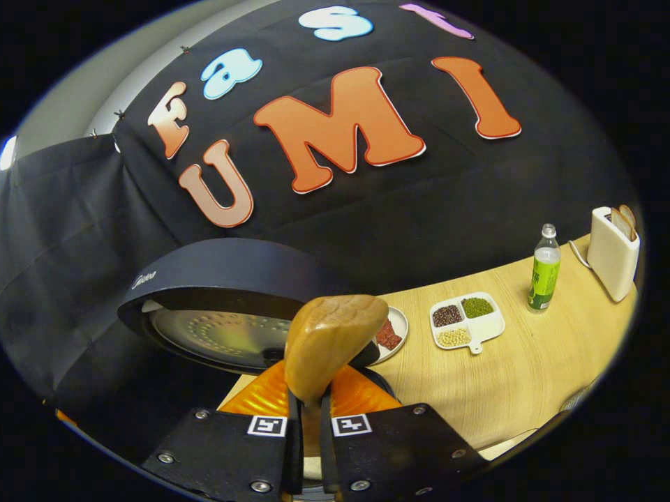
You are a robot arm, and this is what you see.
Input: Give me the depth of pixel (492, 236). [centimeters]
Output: 50.0 cm.
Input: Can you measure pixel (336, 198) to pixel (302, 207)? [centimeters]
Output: 10.1 cm.
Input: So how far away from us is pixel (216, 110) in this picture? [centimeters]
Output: 45.7 cm.
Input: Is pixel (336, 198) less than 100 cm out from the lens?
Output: Yes.
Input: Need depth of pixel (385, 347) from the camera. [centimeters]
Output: 43.9 cm.
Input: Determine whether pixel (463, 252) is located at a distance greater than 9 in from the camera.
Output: Yes.
